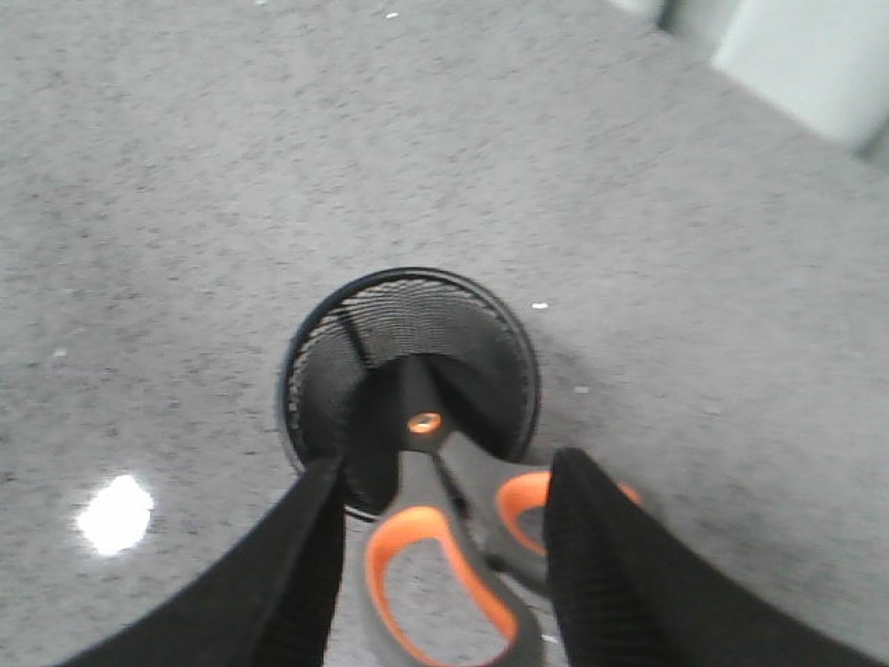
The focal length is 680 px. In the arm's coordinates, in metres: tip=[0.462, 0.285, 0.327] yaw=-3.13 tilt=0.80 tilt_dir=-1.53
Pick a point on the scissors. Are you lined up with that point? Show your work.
Scissors: pixel (497, 489)
Going straight down, the gripper lands at: (460, 547)
Offset right in the picture ~ 0.010 m
Offset up in the picture ~ 0.017 m
Picture right, in the arm's axes = (cos(yaw), sin(yaw)) = (cos(-3.13), sin(-3.13)) = (-1.000, -0.012)
Picture up, in the arm's axes = (-sin(yaw), cos(yaw)) = (0.012, -1.000)
Move = offset right * picture right + offset up * picture up = 0.010 * (-1.000, -0.012) + 0.017 * (0.012, -1.000) = (-0.010, -0.017) m
Target = tip + move = (0.462, 0.285) + (-0.010, -0.017) = (0.452, 0.268) m
Distance to move = sqrt((-0.010)**2 + (-0.017)**2) = 0.01972 m
Lined up (within 0.02 m)? 0.01972 < 0.02, so yes
